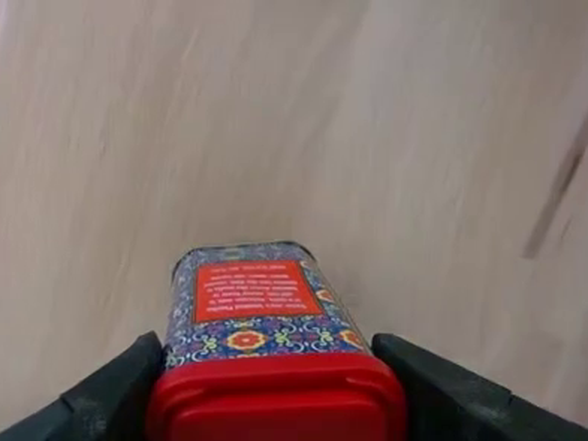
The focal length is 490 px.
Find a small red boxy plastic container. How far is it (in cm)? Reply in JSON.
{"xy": [277, 417], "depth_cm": 7.9}
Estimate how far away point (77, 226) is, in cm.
17.1
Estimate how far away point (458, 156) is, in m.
0.166
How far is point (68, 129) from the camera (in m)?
0.167
